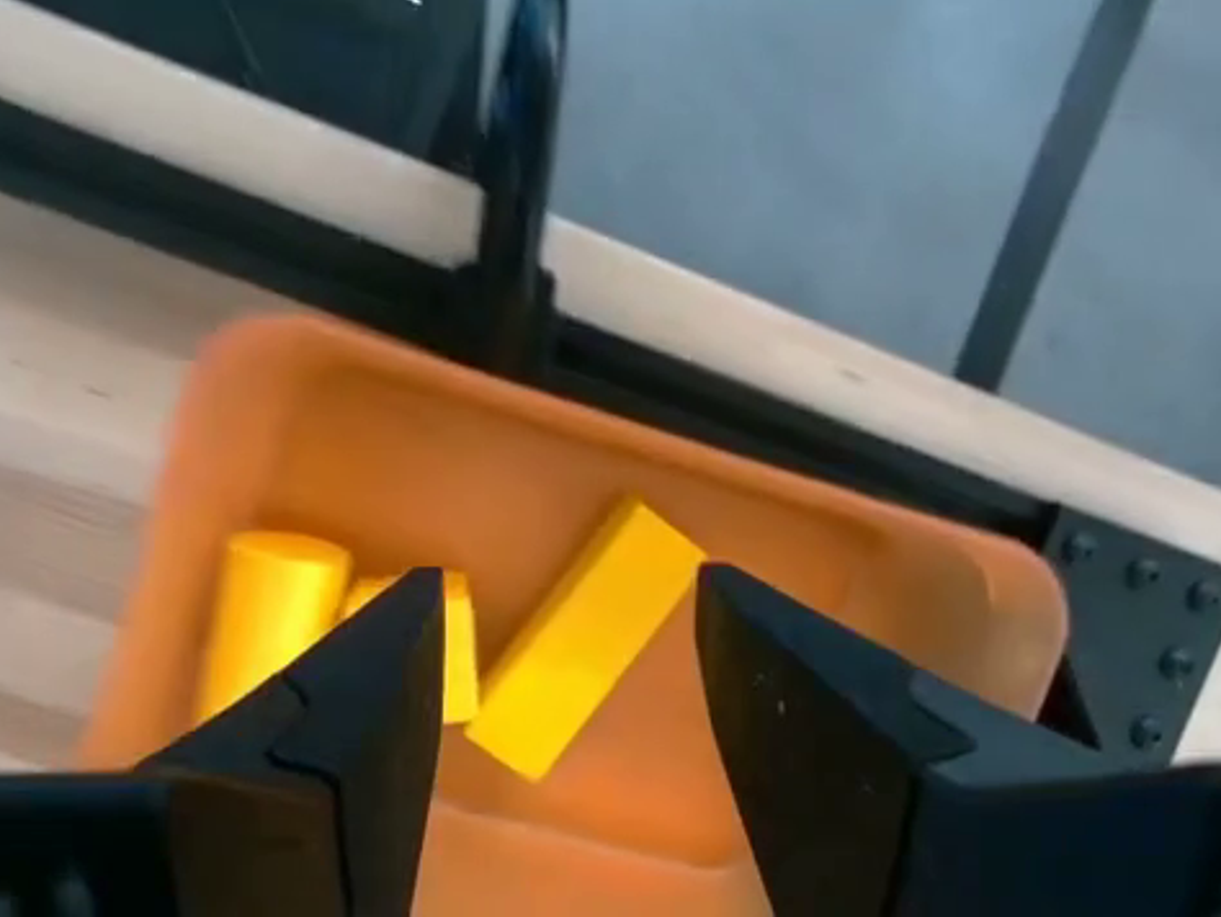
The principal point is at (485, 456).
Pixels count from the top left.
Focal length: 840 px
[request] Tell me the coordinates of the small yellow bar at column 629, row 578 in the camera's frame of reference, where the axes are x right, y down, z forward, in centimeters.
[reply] (3.4, 3.2, 22.2)
